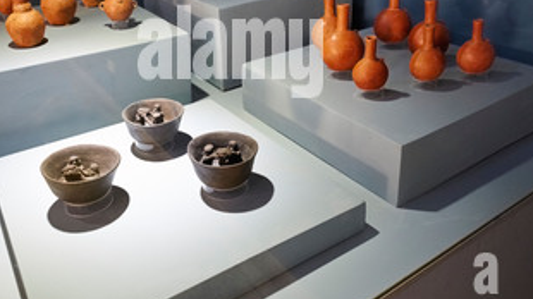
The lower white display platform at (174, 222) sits 137 cm from the camera.
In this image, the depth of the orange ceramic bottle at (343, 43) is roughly 168 cm.
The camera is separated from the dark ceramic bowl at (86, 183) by 134 cm.
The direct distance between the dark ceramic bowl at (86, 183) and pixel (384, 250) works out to 58 cm.
